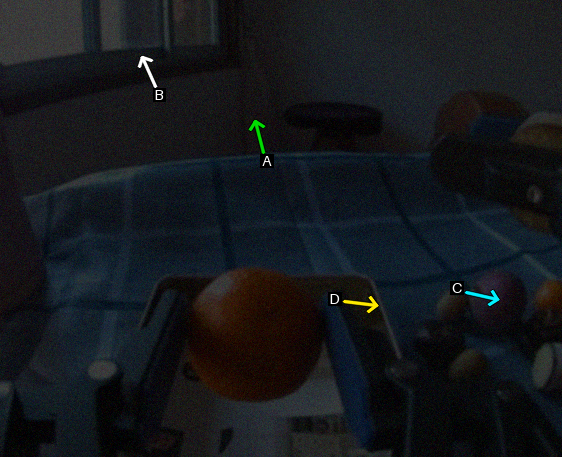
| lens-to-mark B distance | 1.48 meters |
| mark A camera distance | 2.41 meters |
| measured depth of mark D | 0.23 meters |
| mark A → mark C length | 2.34 meters |
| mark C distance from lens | 0.23 meters |
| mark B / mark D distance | 1.66 meters |
